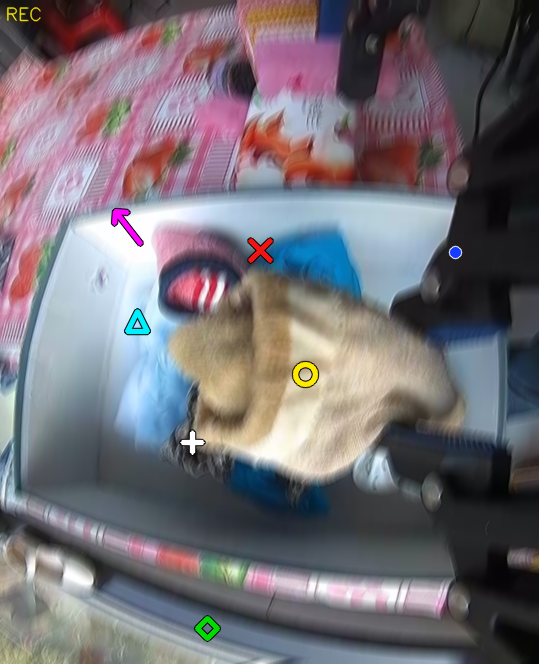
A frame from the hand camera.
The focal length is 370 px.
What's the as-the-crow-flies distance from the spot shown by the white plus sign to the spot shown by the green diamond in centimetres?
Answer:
~60.0 cm
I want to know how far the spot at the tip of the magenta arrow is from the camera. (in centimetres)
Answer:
I'd estimate 22.9 cm.
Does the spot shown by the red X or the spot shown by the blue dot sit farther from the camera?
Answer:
Looks like the spot shown by the red X.
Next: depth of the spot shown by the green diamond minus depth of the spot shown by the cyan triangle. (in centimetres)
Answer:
That's about 24.2 cm.
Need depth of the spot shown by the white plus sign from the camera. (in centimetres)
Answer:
Depth: 19.4 cm.
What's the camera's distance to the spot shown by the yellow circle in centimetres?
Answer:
I'd say 7.6 cm.
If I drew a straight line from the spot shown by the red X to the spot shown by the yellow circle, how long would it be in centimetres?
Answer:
My estimate is 20.9 cm.
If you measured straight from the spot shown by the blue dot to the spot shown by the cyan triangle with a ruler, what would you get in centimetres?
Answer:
About 25.1 cm apart.
